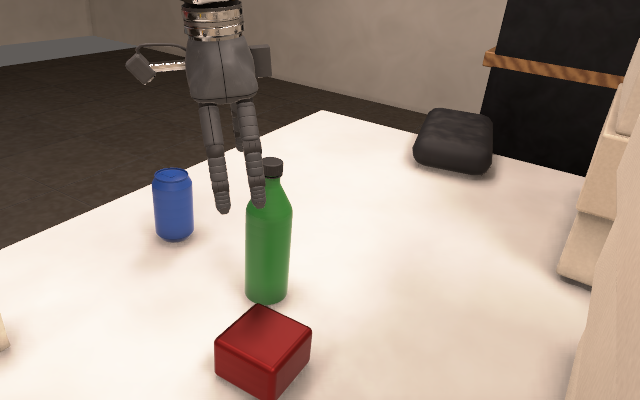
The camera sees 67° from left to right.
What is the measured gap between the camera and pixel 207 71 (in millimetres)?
458

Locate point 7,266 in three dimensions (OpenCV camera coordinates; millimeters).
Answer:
(-483, 103, 746)

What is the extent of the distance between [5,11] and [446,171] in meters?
6.13

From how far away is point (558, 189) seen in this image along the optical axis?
1.19 metres

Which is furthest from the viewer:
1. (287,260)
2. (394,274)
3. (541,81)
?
(541,81)

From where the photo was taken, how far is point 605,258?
1.797 feet

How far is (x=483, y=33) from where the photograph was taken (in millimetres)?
4059

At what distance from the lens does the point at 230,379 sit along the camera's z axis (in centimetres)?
57.6

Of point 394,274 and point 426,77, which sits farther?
point 426,77

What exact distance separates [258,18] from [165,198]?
186.73 inches

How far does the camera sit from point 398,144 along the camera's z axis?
4.509ft

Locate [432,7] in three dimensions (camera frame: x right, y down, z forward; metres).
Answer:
(0.976, -1.671, 4.189)

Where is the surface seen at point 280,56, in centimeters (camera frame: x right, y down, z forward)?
(-42.1, -153.0, 514.6)

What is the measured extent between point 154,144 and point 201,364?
2.98 metres

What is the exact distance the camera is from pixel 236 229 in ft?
2.95

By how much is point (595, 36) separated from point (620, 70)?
4.93 inches

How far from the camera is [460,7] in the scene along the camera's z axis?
4.08 meters

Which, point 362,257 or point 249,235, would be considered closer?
point 249,235

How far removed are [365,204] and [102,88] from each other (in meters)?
4.11

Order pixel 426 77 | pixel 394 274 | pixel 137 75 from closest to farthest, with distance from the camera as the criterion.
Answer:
1. pixel 137 75
2. pixel 394 274
3. pixel 426 77

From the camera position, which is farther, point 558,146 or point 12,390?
point 558,146

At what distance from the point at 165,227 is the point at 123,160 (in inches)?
97.95

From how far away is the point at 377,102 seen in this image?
15.667 ft
